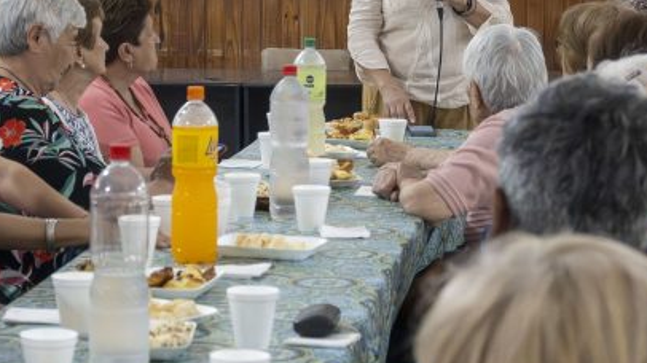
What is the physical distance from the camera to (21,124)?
394 cm

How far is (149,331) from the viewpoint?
234cm

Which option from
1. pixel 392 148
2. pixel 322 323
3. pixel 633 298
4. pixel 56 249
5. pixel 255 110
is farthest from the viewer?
pixel 255 110

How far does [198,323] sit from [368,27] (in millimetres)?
3269

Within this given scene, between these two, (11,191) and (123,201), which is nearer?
(123,201)

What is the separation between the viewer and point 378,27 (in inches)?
227

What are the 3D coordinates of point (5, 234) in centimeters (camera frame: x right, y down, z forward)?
(-76, 13, 372)

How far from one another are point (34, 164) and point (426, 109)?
2141 millimetres

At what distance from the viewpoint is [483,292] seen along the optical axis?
44.0 inches

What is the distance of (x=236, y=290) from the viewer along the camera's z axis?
2374 millimetres

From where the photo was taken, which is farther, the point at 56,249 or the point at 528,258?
the point at 56,249

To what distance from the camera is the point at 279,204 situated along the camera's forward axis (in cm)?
376

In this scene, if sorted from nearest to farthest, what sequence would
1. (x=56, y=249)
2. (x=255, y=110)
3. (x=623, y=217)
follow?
(x=623, y=217) < (x=56, y=249) < (x=255, y=110)

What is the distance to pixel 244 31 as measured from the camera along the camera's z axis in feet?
31.5

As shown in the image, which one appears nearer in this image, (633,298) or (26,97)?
(633,298)

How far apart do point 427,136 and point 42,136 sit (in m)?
1.80

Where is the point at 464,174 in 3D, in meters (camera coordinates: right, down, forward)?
(0.33, -0.02, 3.67)

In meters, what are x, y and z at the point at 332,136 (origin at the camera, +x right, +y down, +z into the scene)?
(0.03, -0.16, 5.38)

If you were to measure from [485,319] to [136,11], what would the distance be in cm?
389

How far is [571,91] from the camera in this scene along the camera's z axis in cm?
207

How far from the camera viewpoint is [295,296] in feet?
9.34

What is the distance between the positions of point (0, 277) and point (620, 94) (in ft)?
7.15

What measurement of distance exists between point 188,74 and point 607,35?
15.3 ft
